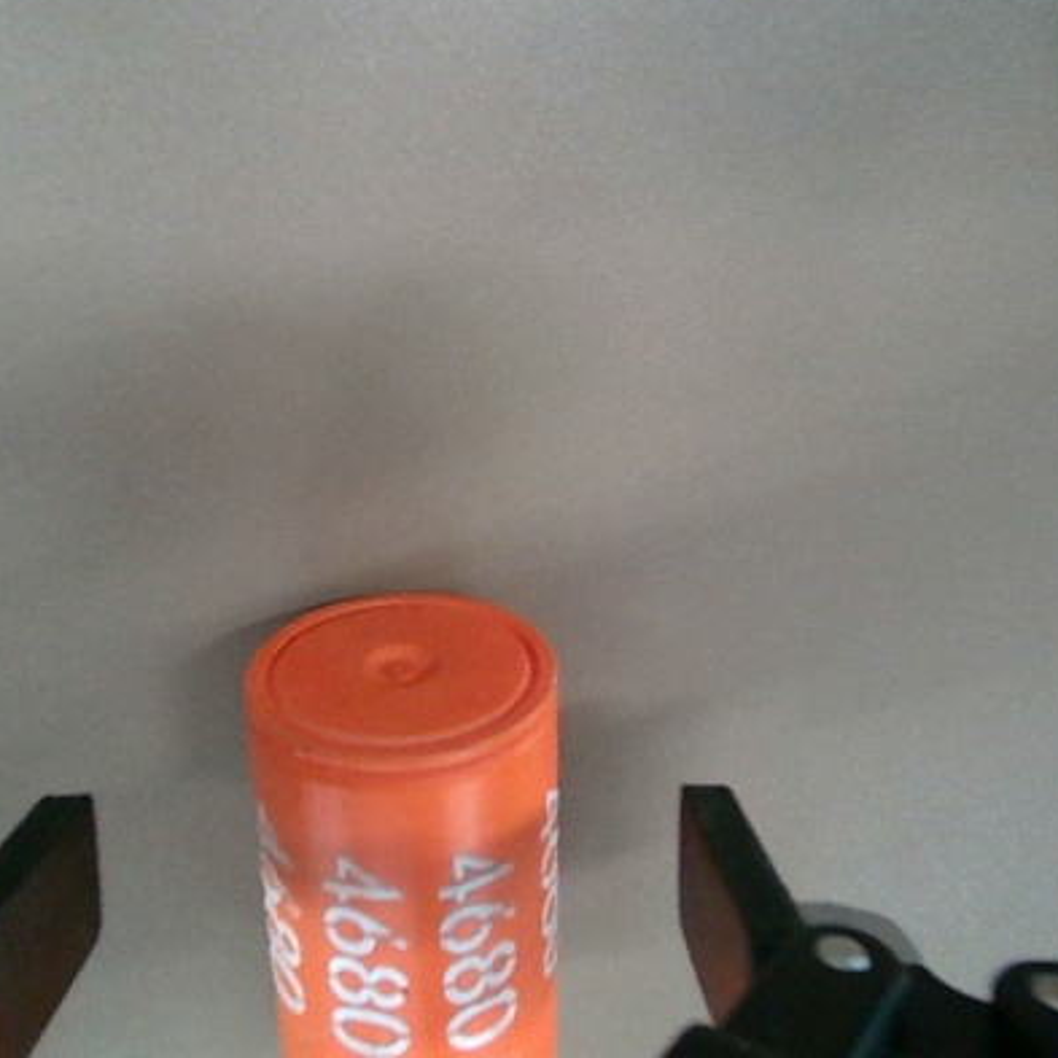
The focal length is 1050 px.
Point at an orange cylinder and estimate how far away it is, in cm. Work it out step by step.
Pixel: (399, 709)
Endpoints: (259, 826), (555, 826)
Size in pixels = 555 - 259 = 296 px
Real size ≈ 4.3 cm
Distance = focal length · real size / size in pixels = 1050 · 4.3 / 296 = 15.3 cm
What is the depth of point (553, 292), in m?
0.160
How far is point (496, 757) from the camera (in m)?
0.141
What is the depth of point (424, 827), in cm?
13.9
